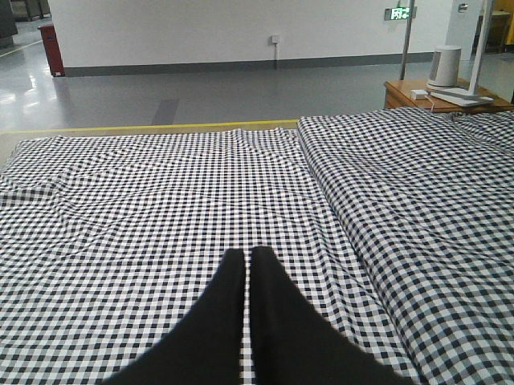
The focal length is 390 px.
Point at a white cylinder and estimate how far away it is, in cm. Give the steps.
Position in the image: (443, 75)
Edge pixels: (441, 86), (447, 46)
Size in the image = √((447 - 441)² + (86 - 46)²) = 40 px
Real size ≈ 17.3 cm
Distance = focal length · real size / size in the image = 390 · 17.3 / 40 = 168.7 cm
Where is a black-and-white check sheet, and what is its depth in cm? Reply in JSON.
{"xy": [382, 208], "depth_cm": 83.4}
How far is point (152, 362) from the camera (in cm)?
6.4
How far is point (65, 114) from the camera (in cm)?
333.7
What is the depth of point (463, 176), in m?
0.924
